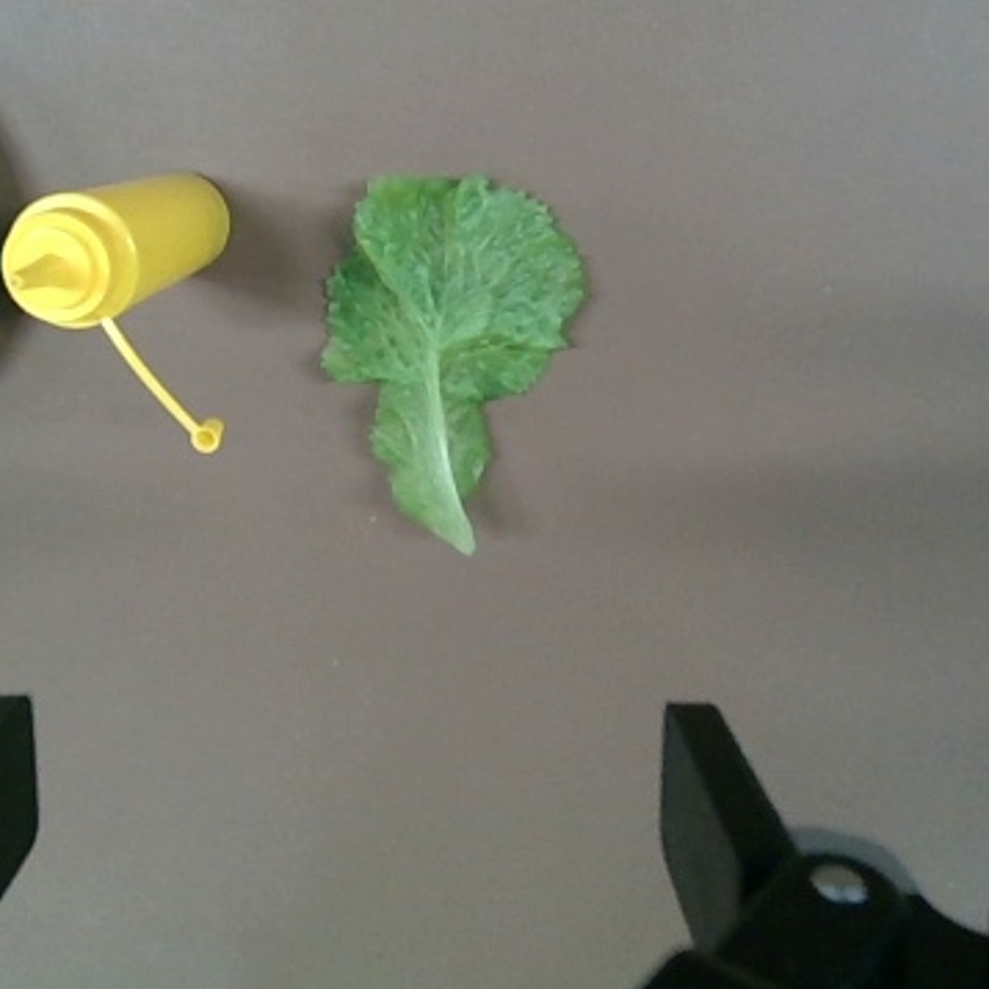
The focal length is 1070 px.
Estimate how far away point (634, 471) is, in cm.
52.1
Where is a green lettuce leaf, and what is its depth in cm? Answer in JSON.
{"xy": [457, 294], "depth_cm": 48.8}
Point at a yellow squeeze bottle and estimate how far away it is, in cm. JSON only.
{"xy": [87, 252], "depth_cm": 35.9}
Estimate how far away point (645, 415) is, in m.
0.514
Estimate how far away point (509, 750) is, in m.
0.560
